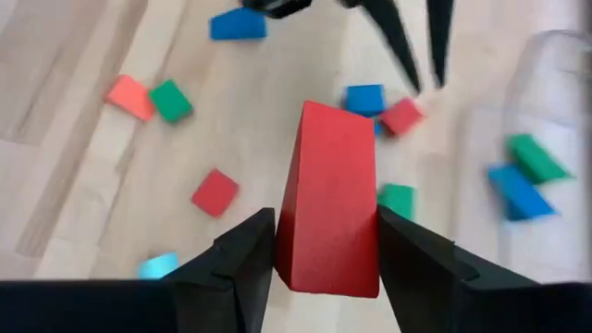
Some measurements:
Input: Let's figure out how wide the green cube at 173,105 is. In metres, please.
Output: 0.028 metres.
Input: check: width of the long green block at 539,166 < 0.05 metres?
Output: Yep.
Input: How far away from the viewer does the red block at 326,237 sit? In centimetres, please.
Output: 9.3 centimetres.
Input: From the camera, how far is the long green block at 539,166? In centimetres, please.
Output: 30.3 centimetres.
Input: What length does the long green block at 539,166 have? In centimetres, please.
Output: 5.7 centimetres.
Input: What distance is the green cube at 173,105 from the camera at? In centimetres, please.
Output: 30.0 centimetres.
